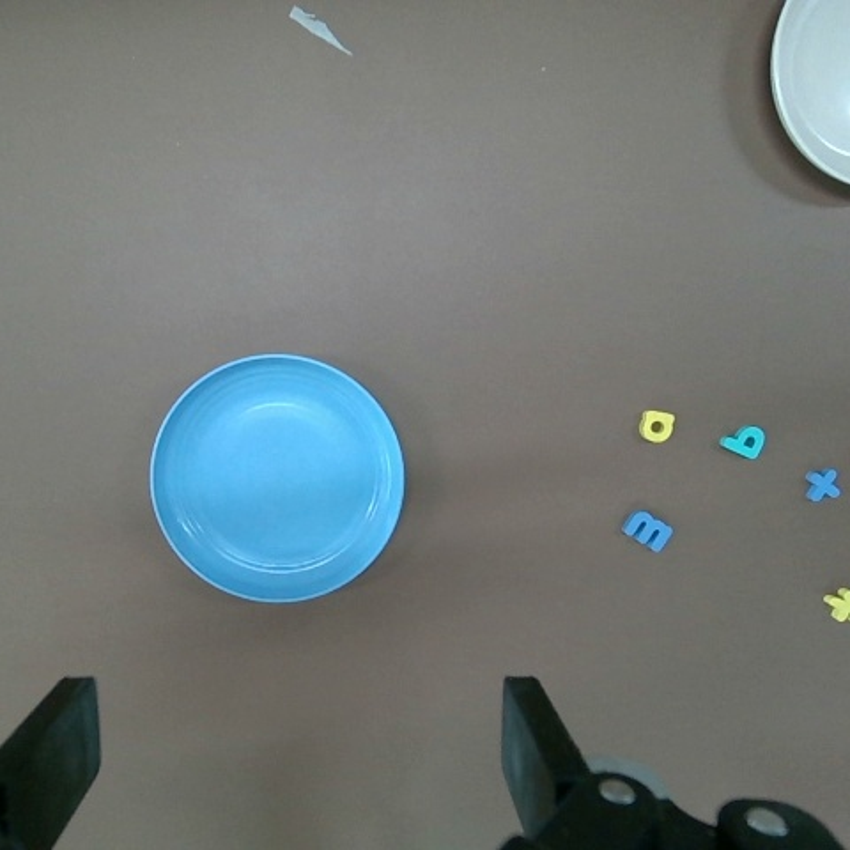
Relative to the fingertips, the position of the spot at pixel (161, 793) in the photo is lower.
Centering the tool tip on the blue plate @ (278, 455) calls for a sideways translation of 4.4 centimeters left.
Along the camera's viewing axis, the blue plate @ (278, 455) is 55.2 centimeters out.
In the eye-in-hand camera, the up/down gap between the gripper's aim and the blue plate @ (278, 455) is 0.9 centimeters up.
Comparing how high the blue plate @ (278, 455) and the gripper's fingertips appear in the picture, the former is higher.
